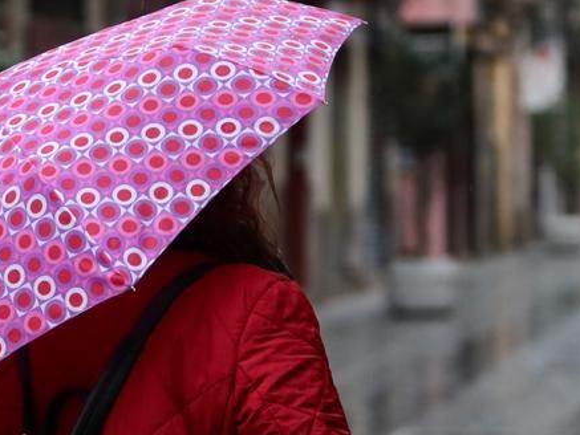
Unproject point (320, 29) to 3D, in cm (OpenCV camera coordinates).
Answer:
(5, -28, 354)

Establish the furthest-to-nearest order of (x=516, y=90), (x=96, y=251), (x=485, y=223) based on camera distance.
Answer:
(x=516, y=90)
(x=485, y=223)
(x=96, y=251)

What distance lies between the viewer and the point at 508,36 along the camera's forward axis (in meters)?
48.4

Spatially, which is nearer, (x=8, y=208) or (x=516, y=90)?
(x=8, y=208)

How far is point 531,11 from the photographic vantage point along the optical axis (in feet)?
165

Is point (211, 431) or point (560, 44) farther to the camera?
point (560, 44)

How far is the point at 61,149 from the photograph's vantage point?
3.19 m

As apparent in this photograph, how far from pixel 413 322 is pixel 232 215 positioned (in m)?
22.2

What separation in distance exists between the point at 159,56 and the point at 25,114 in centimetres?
20

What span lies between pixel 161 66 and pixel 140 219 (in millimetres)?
257

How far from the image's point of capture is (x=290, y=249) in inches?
1151

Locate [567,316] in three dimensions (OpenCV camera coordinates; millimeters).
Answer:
(3058, 1090, 25895)

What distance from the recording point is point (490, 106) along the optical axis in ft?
157

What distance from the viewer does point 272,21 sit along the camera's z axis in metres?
3.50

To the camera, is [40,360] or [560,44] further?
[560,44]

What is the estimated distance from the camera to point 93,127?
3.21 metres

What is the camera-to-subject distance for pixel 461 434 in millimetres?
14671

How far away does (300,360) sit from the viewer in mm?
3100

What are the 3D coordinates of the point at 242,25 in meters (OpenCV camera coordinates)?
(-0.07, -0.28, 3.45)

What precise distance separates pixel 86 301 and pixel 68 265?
59mm

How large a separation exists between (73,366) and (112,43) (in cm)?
49

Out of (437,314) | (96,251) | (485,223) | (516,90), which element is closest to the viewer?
(96,251)

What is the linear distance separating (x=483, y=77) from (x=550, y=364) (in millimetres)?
27192
